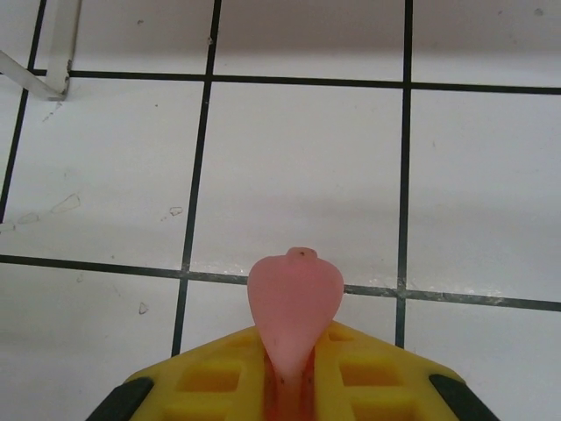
front-most of the point at (144, 83), the point at (293, 382): the point at (293, 382)
the point at (144, 83) ↔ the point at (184, 52) distance: 2.7 cm
larger camera distance the point at (491, 333) or the point at (184, 52): the point at (184, 52)
the point at (547, 268) camera distance: 15.2 cm
the point at (407, 24) distance to camera: 17.4 cm
sensor-to-point at (263, 193) distance: 16.7 cm
